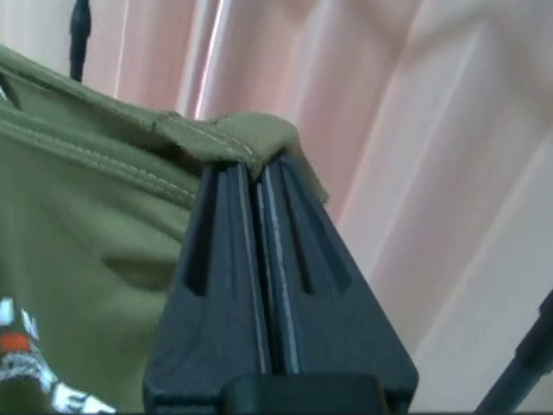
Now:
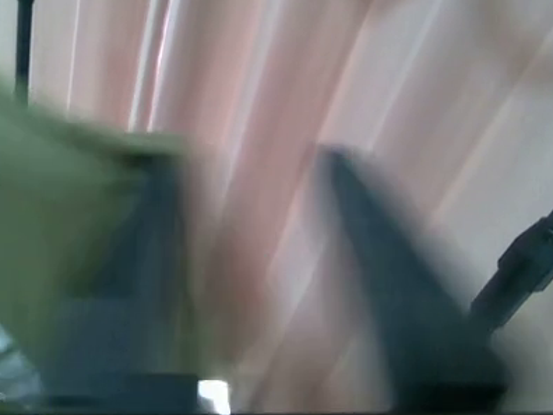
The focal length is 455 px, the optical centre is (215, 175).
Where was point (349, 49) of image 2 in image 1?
[381, 100]
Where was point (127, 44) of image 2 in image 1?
[167, 95]
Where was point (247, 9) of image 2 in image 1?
[281, 63]
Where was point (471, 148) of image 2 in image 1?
[505, 194]
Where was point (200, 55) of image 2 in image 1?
[237, 106]
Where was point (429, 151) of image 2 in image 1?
[463, 196]
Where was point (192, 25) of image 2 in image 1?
[229, 79]
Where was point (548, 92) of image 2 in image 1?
out of view
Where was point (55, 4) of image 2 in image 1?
[99, 60]
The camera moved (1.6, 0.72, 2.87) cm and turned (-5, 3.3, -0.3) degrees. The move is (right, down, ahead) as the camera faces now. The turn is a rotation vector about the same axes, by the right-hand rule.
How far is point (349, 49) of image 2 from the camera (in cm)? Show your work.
In image 1: (381, 100)
Lens distortion: small
Corrected for the turn = (381, 100) rotated by (5, -3.3, 0.3) degrees = (355, 61)
Shift in y = 61 - 49 = 12 px
Pixels from centre = 61 - 175 = -114 px
Depth = (focal length * move down - pixels from centre * move ahead) / shift = (455 * 0.72 - (-114) * 2.87) / 12 = (327.6 - (-327.18)) / 12 = 654.78 / 12 = 54.6 cm
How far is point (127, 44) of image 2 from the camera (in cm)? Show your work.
In image 1: (167, 95)
Lens distortion: small
Corrected for the turn = (167, 95) rotated by (5, -3.3, 0.3) degrees = (140, 52)
Shift in x = 140 - 127 = 13 px
Pixels from centre = 140 - 215 = -75 px
Depth = (focal length * move right - pixels from centre * move ahead) / shift = (455 * 1.6 - (-75) * 2.87) / 13 = (728 - (-215.25)) / 13 = 943.25 / 13 = 72.6 cm
